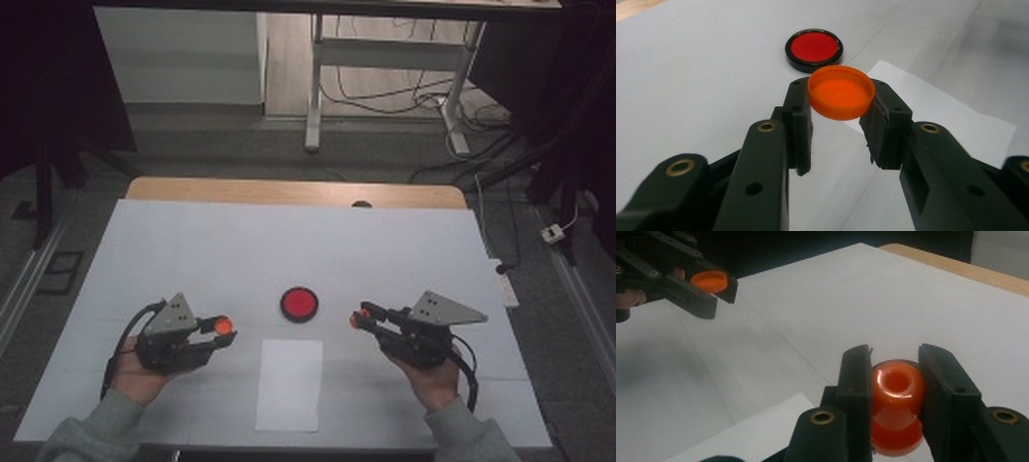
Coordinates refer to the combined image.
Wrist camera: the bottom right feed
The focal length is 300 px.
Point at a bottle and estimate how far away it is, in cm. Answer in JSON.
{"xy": [896, 407], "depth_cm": 8.9}
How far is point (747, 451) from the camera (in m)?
0.24
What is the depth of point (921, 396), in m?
0.09
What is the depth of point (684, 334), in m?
0.39
